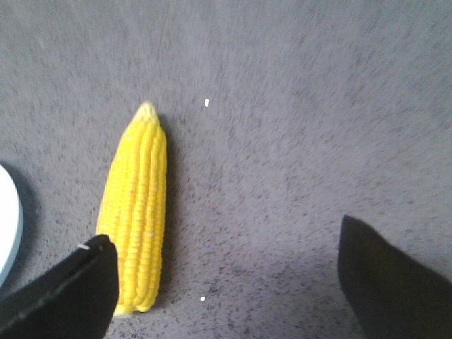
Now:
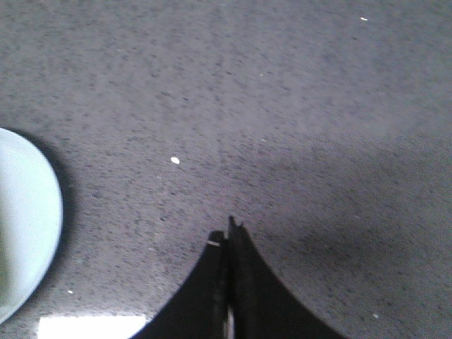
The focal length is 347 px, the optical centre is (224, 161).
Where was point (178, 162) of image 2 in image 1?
hidden
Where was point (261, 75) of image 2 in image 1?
[236, 109]
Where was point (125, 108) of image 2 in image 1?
[101, 140]
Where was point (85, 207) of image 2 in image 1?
[43, 233]
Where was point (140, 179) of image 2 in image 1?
hidden
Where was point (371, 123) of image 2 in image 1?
[349, 151]
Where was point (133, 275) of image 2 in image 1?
hidden
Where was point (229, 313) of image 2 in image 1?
on the gripper
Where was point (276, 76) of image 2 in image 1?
[251, 110]
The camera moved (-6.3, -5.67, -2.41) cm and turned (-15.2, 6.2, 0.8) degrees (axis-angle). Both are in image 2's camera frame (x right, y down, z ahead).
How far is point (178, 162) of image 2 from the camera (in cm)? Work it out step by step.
Same point in image 1: hidden, so can't triangulate
Estimated depth ≈ 32.4 cm
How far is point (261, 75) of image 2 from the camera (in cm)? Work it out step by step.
Same point in image 1: (236, 109)
Lens distortion: small
Without the rotation = (236, 109) rotated by (15.2, -6.2, -0.8) degrees = (196, 8)
Shift in y = 8 − 75 = -67 px
Pixels from centre = 8 − 161 = -153 px
Depth = (focal length × move down − pixels from centre × move ahead) / shift = (347 × (-5.67) − (-153) × (-2.41)) / (-67) = (-1967.49 − 368.73) / (-67) = -2336.22 / (-67) = 34.9 cm
